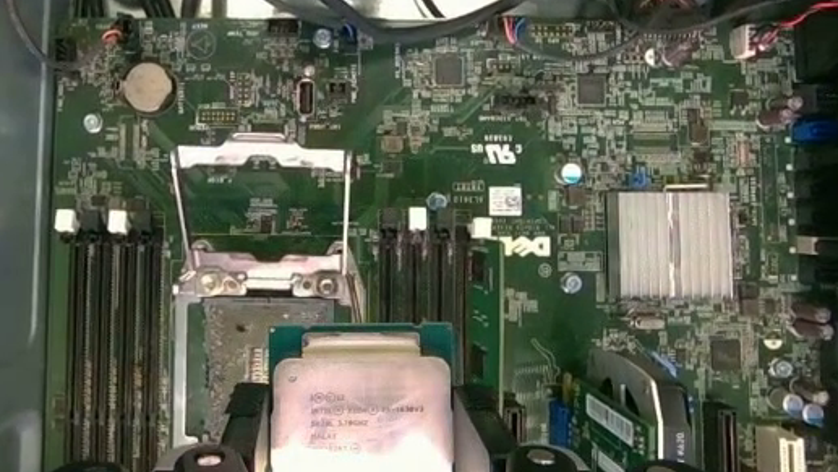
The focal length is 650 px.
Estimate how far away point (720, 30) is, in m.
0.263
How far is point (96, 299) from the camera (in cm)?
25.7
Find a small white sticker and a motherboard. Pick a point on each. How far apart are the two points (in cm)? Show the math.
Small white sticker: pixel (506, 198), depth ≈ 25.9 cm
Motherboard: pixel (592, 216), depth ≈ 25.8 cm
Difference in the image plane ≈ 3.5 cm
Depth difference = 25.9 - 25.8 = 0.1 cm
Total distance = √(difference in the image plane² + depth difference²) = √(3.5² + 0.1²) = 3.5 cm
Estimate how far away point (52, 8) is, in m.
0.265
